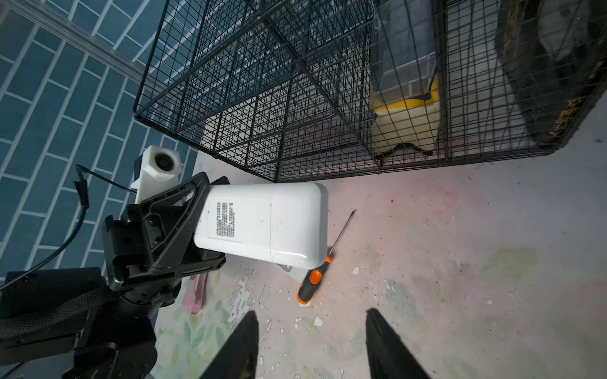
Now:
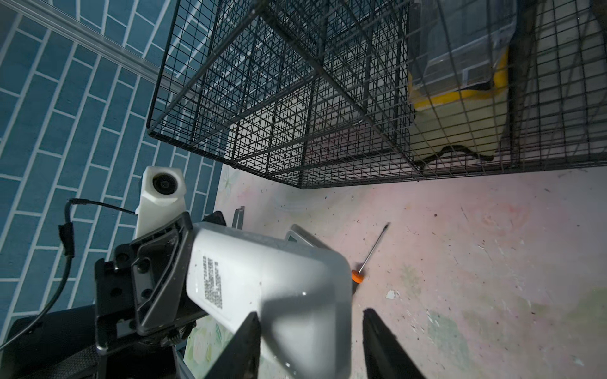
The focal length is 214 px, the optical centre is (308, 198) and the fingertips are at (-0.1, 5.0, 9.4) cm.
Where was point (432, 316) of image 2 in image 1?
[389, 284]
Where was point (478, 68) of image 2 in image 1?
[419, 82]
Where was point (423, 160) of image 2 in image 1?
[382, 153]
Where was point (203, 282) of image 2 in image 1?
[215, 222]
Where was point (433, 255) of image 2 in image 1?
[389, 234]
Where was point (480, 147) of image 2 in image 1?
[423, 147]
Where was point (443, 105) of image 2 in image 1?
[395, 109]
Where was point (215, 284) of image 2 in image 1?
[229, 219]
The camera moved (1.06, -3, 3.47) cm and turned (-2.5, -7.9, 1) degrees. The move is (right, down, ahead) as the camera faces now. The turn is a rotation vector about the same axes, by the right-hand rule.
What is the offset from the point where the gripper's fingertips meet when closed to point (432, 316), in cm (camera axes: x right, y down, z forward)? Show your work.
Match in image 1: (389, 284)
Lens distortion: small
Without the rotation = (389, 284) rotated by (2.5, 7.9, -1) degrees = (425, 277)
Shift in y = 277 - 316 = -39 px
Pixels from centre = 277 - 198 = 79 px
Depth = (focal length * move down - pixels from centre * move ahead) / shift = (214 * (-3) - 79 * 3.47) / (-39) = (-642 - 274.13) / (-39) = -916.13 / (-39) = 23.5 cm
Right of the camera ≈ 13.5 cm
Down from the camera ≈ 12.2 cm
From the fingertips = (right, down, depth) - fingertips = (13.5, 12.2, 23.5) - (-0.1, 5.0, 9.4) = (13.6, 7.2, 14.1) cm
Between the fingers? no
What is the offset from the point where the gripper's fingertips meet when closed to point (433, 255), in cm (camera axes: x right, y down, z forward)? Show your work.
Match in image 1: (389, 234)
Lens distortion: small
Without the rotation = (389, 234) rotated by (2.5, 7.9, -1) degrees = (425, 225)
Shift in y = 225 - 255 = -30 px
Pixels from centre = 225 - 198 = 27 px
Depth = (focal length * move down - pixels from centre * move ahead) / shift = (214 * (-3) - 27 * 3.47) / (-30) = (-642 - 93.69) / (-30) = -735.69 / (-30) = 24.5 cm
Right of the camera ≈ 14.2 cm
Down from the camera ≈ 6.2 cm
From the fingertips = (right, down, depth) - fingertips = (14.2, 6.2, 24.5) - (-0.1, 5.0, 9.4) = (14.3, 1.2, 15.1) cm
Between the fingers? no
